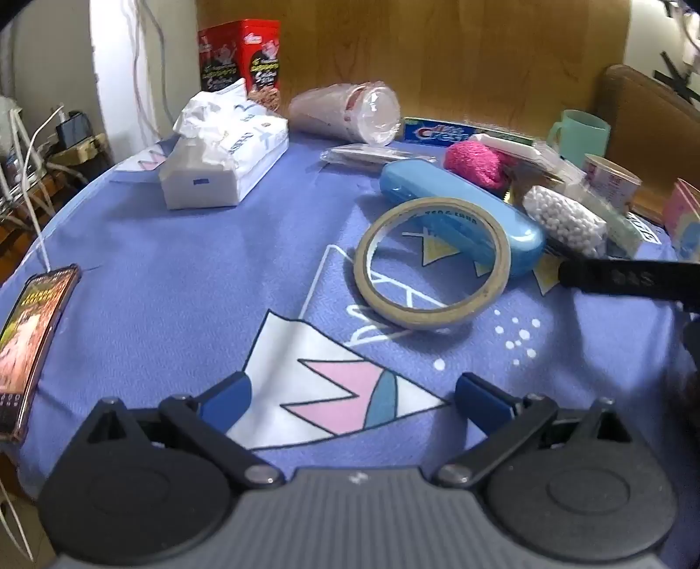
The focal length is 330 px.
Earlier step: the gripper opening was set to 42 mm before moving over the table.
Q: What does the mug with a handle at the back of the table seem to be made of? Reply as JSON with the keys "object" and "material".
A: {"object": "mug", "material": "ceramic or plastic"}
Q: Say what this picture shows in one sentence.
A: A gripper reaches over a table with a blue patterned cloth, where a roll of tape, a pack of tissues and various small household items are lying.
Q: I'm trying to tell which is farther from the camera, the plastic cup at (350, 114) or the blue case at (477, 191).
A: The plastic cup.
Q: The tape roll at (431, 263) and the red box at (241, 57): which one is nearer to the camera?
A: The tape roll.
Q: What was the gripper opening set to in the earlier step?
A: 42 mm
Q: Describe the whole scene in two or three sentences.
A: A table covered with a blue cartoon-patterned cloth holds a tissue pack, a roll of tape, a light blue case, a green mug and other small items, most of them towards the back and right. A phone with a lit screen and a cable attached is at the left edge, and a wooden panel stands behind the table. The dark jaws of a gripper with blue tips are in the foreground.
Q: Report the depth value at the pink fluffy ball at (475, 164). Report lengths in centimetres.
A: About 25.5 cm.
